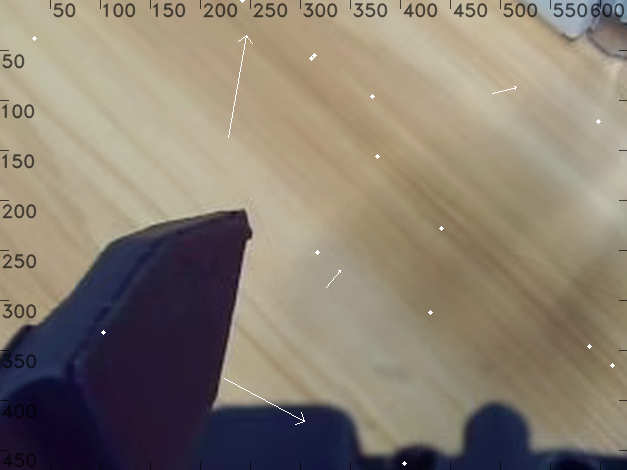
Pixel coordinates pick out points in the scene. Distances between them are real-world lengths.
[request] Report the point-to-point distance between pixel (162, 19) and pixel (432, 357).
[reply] 185 millimeters
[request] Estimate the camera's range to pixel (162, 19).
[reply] 315 millimeters
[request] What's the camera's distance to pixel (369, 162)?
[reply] 277 millimeters
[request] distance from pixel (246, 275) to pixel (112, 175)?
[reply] 70 millimeters
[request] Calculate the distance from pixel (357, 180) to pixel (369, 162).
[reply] 9 millimeters
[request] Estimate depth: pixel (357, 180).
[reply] 276 millimeters
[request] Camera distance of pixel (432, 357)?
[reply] 251 millimeters
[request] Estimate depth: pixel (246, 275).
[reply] 275 millimeters
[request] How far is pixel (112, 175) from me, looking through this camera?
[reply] 299 millimeters
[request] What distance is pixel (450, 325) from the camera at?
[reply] 252 millimeters
